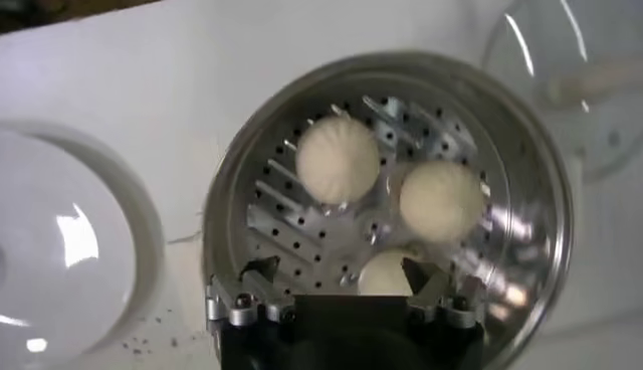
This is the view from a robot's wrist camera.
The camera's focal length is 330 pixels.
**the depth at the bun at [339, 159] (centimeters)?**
About 27.0 centimeters

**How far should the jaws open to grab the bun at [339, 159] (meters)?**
About 0.077 meters

